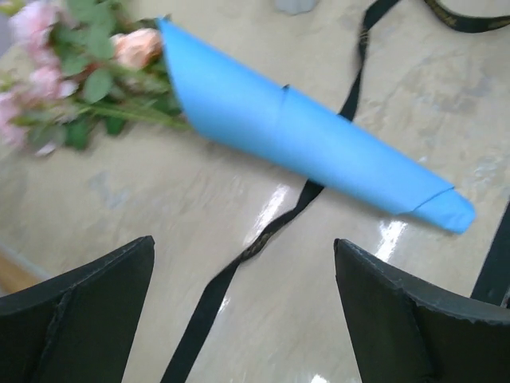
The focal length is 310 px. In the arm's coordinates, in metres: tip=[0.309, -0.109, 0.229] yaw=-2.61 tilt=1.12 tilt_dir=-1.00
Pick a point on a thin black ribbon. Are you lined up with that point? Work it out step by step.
Thin black ribbon: pixel (179, 367)
Going straight down, the gripper lands at: (265, 267)
Gap right in the picture ~ -0.094 m
Gap up in the picture ~ -0.106 m
Picture right, in the arm's axes = (cos(yaw), sin(yaw)) = (cos(-2.61), sin(-2.61)) = (-0.862, -0.507)
Picture up, in the arm's axes = (-sin(yaw), cos(yaw)) = (0.507, -0.862)
Move = gap right * picture right + gap up * picture up = -0.094 * (-0.862, -0.507) + (-0.106) * (0.507, -0.862) = (0.027, 0.139) m
Goal = tip + move = (0.309, -0.109) + (0.027, 0.139) = (0.336, 0.030) m
Length of the move = sqrt(0.027**2 + 0.139**2) = 0.142 m
Lined up (within 0.02 m)? 0.142 >= 0.02, so no
